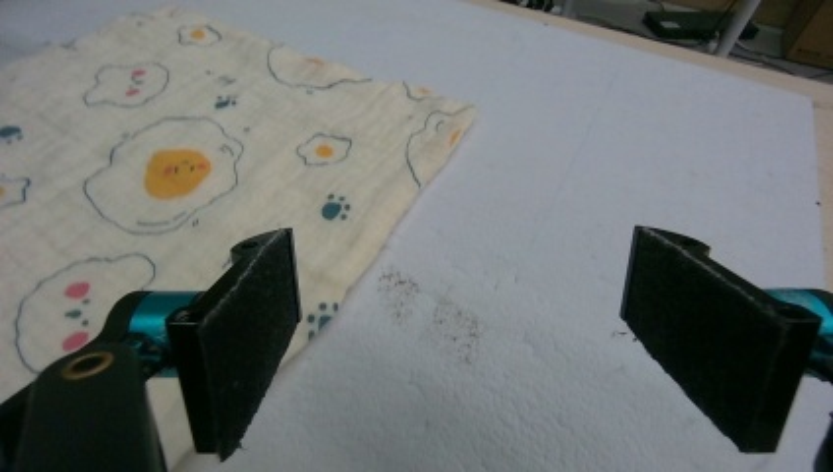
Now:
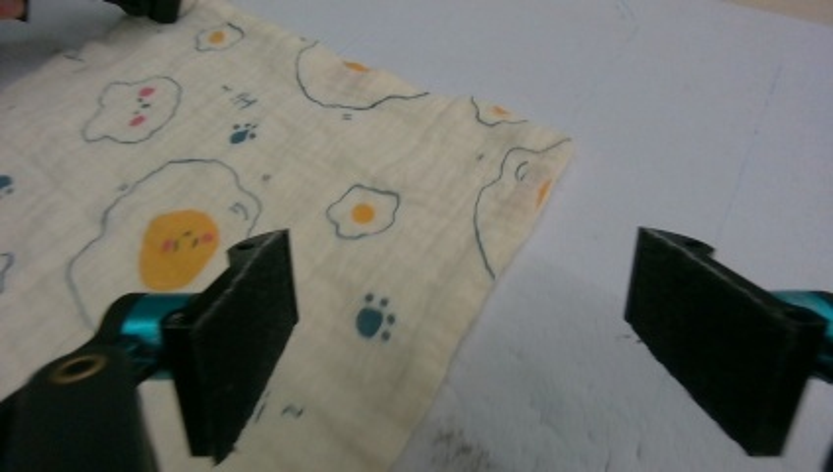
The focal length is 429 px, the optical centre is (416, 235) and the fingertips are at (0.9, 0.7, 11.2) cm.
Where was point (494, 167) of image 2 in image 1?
[420, 123]
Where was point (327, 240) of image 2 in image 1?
[297, 167]
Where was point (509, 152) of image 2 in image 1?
[431, 114]
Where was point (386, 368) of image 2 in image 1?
[344, 236]
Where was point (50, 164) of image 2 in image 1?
[56, 119]
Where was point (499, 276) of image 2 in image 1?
[424, 186]
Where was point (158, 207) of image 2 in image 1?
[158, 147]
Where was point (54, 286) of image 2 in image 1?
[72, 197]
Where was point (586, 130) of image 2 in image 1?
[486, 102]
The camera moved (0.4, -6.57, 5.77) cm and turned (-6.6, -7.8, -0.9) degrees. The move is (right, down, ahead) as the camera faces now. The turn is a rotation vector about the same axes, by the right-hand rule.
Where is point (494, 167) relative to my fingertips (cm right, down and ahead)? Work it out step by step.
Same point in image 1: (420, 123)
Lens distortion: small
Without the rotation = (420, 123) rotated by (6.6, 7.8, 0.9) degrees = (482, 67)
Shift in y = 67 - 167 = -100 px
Pixels from centre = 67 - 235 = -168 px
Depth = (focal length * move down - pixels from centre * move ahead) / shift = (429 * (-6.57) - (-168) * 5.77) / (-100) = (-2818.53 - (-969.36)) / (-100) = -1849.17 / (-100) = 18.5 cm
Right of the camera = (x - centre x) * depth / focal length = (494 - 416) * 18.5 / 429 = 3.4 cm
Down from the camera = (y - centre y) * depth / focal length = (167 - 235) * 18.5 / 429 = -2.9 cm
From the fingertips = (right, down, depth) - fingertips = (3.4, -2.9, 18.5) - (0.9, 0.7, 11.2) = (2.5, -3.6, 7.3) cm
Between the fingers? no
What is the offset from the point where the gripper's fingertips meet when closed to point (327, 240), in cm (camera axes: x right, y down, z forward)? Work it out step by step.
Same point in image 1: (297, 167)
Lens distortion: small
Without the rotation = (297, 167) rotated by (6.6, 7.8, 0.9) degrees = (357, 116)
Shift in y = 116 - 240 = -124 px
Pixels from centre = 116 - 235 = -119 px
Depth = (focal length * move down - pixels from centre * move ahead) / shift = (429 * (-6.57) - (-119) * 5.77) / (-124) = (-2818.53 - (-686.63)) / (-124) = -2131.9 / (-124) = 17.2 cm
Right of the camera = (x - centre x) * depth / focal length = (327 - 416) * 17.2 / 429 = -3.6 cm
Down from the camera = (y - centre y) * depth / focal length = (240 - 235) * 17.2 / 429 = 0.2 cm
From the fingertips = (right, down, depth) - fingertips = (-3.6, 0.2, 17.2) - (0.9, 0.7, 11.2) = (-4.5, -0.5, 6.0) cm
Between the fingers? no
